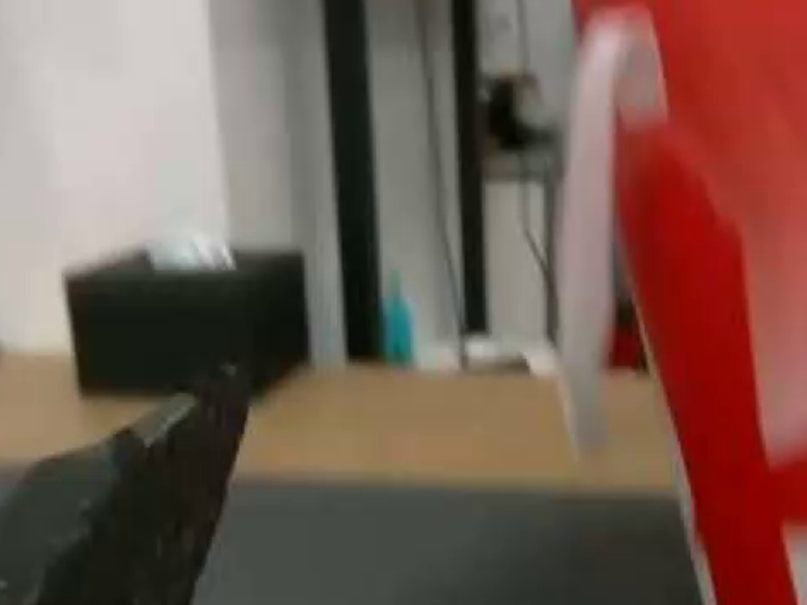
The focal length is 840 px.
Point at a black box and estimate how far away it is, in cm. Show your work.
Pixel: (153, 327)
Opposite edges: (70, 322), (306, 322)
Span in the image = 306 - 70 = 236 px
Real span ≈ 22.6 cm
Distance from the camera = focal length · real span / span in the image = 840 · 22.6 / 236 = 80.4 cm
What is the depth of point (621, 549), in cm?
53.8
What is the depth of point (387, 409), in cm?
77.5
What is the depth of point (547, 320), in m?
2.07
